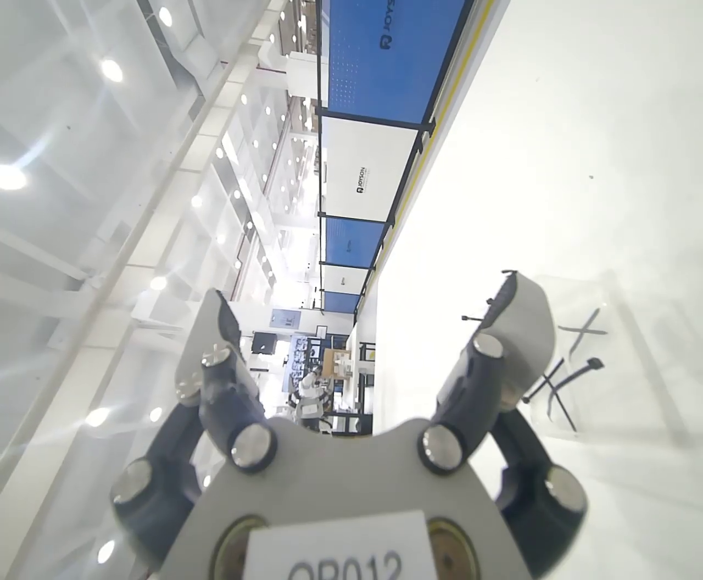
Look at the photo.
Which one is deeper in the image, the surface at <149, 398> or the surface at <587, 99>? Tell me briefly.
That's the surface at <149, 398>.
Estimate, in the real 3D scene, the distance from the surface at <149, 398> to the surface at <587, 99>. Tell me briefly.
My estimate is 4.90 metres.
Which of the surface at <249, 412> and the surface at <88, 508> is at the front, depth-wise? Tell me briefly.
Looks like the surface at <249, 412>.
